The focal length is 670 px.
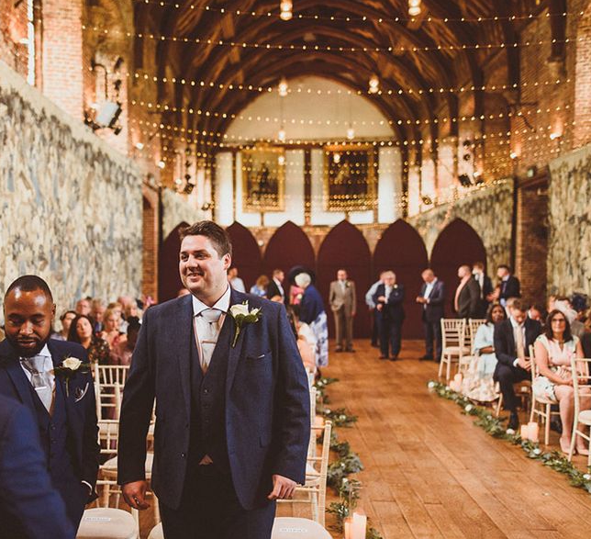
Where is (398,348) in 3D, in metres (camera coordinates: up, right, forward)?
(-1.37, 1.79, 11.64)

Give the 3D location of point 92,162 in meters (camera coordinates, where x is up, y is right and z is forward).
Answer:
(1.48, -2.81, 9.46)

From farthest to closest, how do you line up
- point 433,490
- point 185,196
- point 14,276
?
1. point 185,196
2. point 14,276
3. point 433,490

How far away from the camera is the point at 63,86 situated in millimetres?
9678

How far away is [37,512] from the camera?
43.2 inches

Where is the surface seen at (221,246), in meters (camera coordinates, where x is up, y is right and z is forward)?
(0.07, -0.22, 2.05)

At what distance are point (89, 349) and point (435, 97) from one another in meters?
17.3

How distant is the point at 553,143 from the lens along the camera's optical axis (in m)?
12.1

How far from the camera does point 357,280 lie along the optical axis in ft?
49.3

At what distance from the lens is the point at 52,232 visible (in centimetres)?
787

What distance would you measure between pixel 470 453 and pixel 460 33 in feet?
40.1

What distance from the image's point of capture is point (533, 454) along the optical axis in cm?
549

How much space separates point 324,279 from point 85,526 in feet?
40.9

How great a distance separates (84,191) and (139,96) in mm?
4494

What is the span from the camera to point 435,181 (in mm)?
20293

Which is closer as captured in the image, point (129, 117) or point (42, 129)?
point (42, 129)

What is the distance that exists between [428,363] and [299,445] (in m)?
9.70

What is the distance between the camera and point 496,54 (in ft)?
49.2

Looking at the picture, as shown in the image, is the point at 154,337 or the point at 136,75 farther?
the point at 136,75

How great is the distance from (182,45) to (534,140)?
358 inches

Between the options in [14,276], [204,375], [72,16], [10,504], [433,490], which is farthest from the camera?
[72,16]

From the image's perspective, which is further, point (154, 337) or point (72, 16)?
point (72, 16)

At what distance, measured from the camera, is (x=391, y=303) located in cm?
1155
